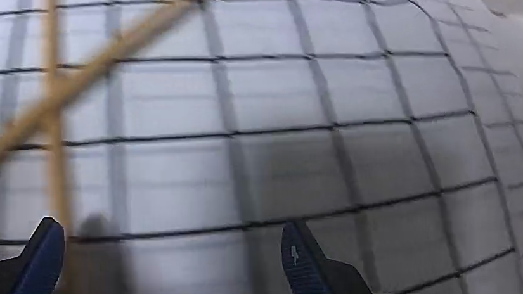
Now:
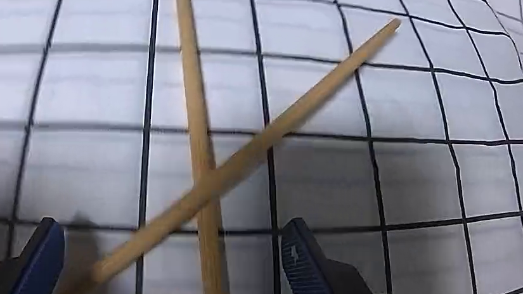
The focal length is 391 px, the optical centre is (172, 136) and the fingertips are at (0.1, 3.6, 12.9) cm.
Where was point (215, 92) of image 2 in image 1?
[75, 37]
